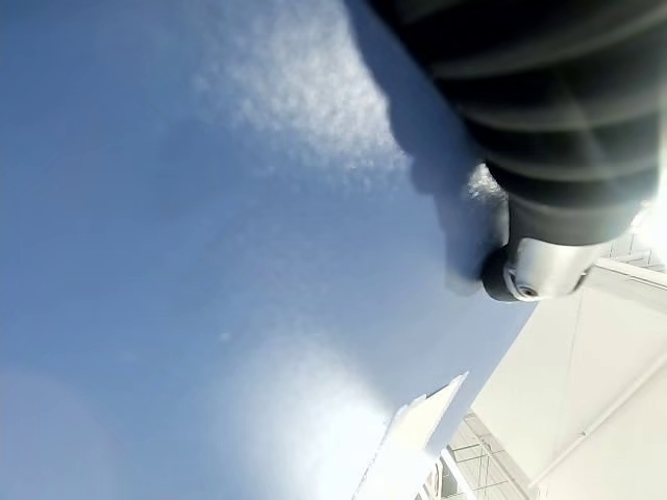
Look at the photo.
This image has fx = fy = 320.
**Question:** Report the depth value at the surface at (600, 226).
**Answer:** roughly 0.070 metres

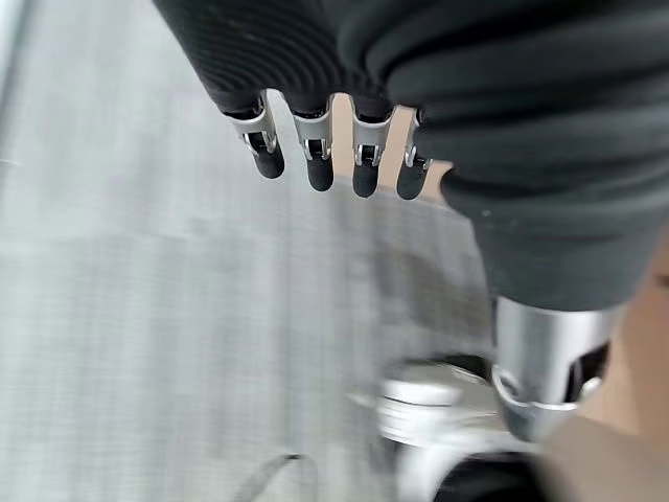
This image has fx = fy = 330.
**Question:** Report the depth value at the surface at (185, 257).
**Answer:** roughly 0.732 metres

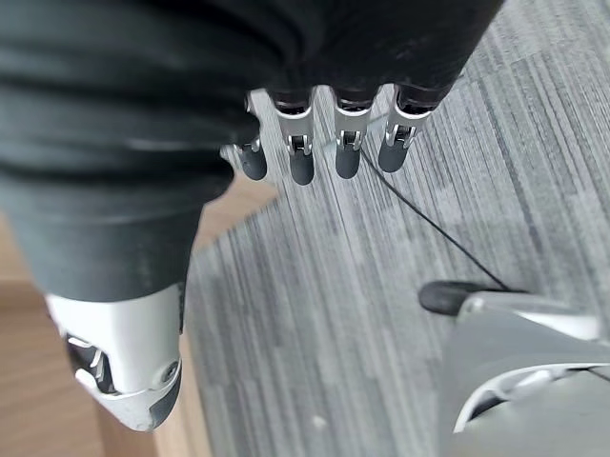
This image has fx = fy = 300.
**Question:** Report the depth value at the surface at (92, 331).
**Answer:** roughly 0.066 metres

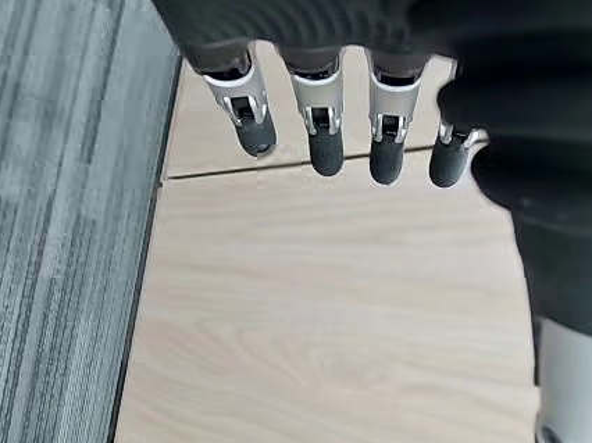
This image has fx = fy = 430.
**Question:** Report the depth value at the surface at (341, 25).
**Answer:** roughly 0.081 metres

